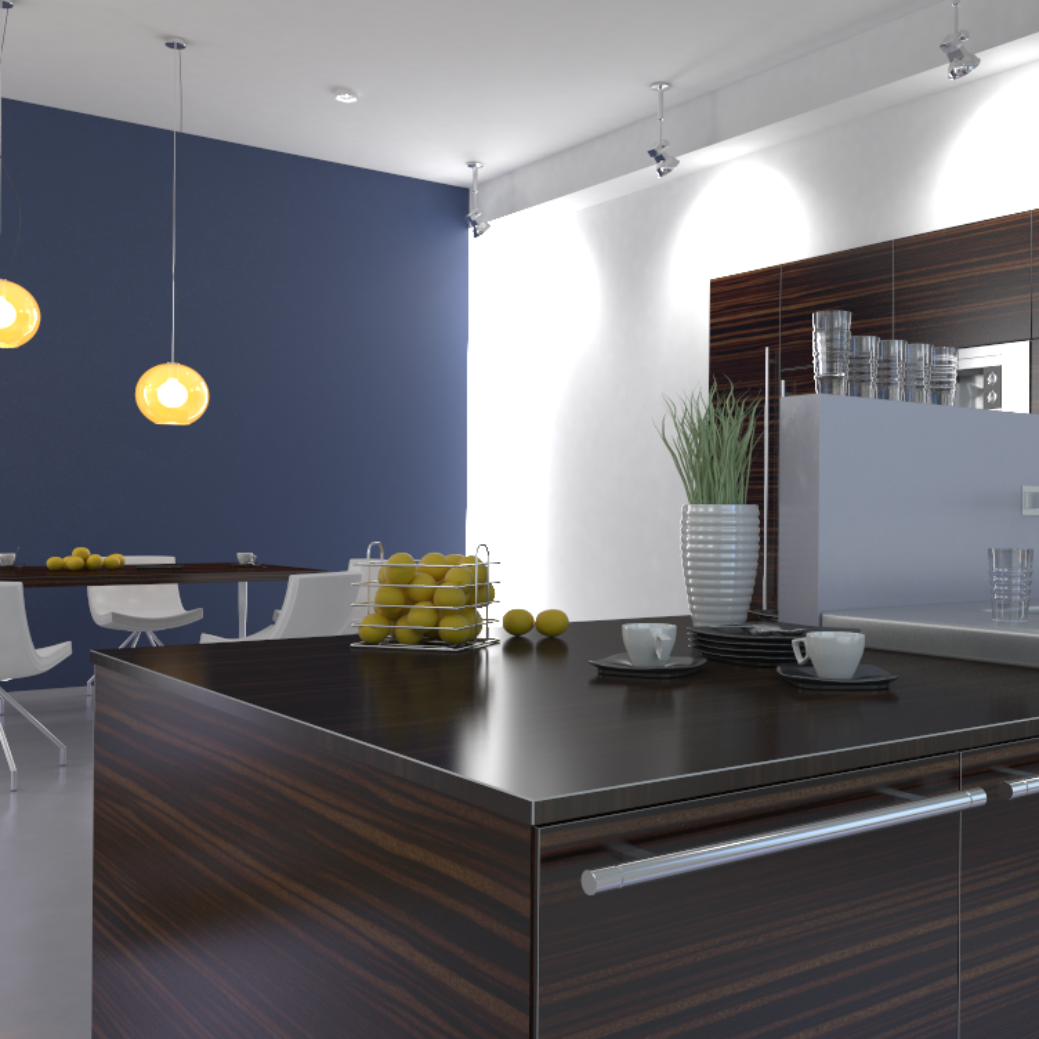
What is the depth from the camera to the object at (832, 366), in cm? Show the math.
Edges: (832, 330), (829, 394)
Real size across the line of sight ≈ 12.0 cm
Size in pixels = sqrt((832 - 829)^2 + (394 - 330)^2) = 64 px
Focal length ≈ 1230 px
Depth = focal length * real size / size in pixels = 1230 * 12.0 / 64 = 230.6 cm
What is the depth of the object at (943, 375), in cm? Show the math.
Edges: (945, 346), (941, 404)
Real size across the line of sight ≈ 11.8 cm
Size in pixels = sqrt((945 - 941)^2 + (404 - 346)^2) = 58 px
Depth = focal length * real size / size in pixels = 1230 * 11.8 / 58 = 250.2 cm
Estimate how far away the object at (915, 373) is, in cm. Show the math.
Edges: (918, 343), (916, 403)
Real size across the line of sight ≈ 11.9 cm
Size in pixels = sqrt((918 - 916)^2 + (403 - 343)^2) = 60 px
Depth = focal length * real size / size in pixels = 1230 * 11.9 / 60 = 243.9 cm
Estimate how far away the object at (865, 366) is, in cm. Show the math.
Edges: (864, 335), (860, 397)
Real size across the line of sight ≈ 11.8 cm
Size in pixels = sqrt((864 - 860)^2 + (397 - 335)^2) = 62 px
Depth = focal length * real size / size in pixels = 1230 * 11.8 / 62 = 234.1 cm
